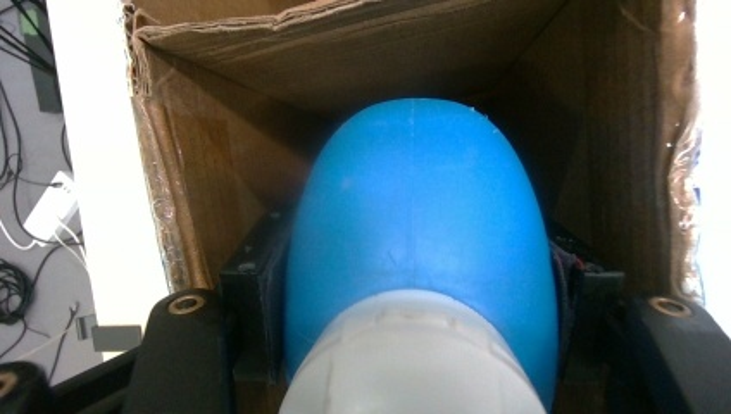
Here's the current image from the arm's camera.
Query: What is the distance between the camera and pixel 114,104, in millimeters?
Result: around 279 mm
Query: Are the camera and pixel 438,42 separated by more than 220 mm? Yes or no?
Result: no
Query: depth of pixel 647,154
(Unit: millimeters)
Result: around 68 mm
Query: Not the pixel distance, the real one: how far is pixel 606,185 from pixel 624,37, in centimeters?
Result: around 3.1 cm
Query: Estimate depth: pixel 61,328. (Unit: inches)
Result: around 43.6 in
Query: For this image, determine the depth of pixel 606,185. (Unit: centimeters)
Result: around 8.5 cm
